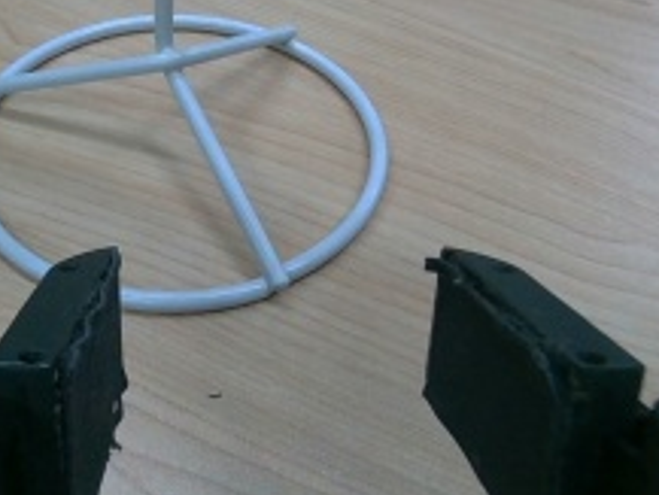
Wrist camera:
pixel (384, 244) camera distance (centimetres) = 19.7
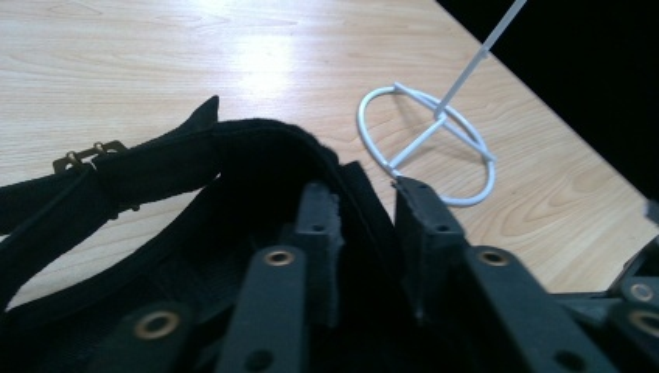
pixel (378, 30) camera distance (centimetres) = 40.3
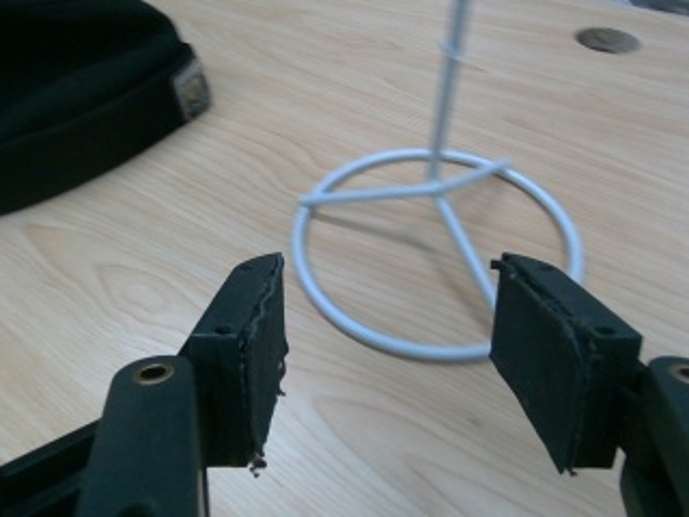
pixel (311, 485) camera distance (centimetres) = 15.4
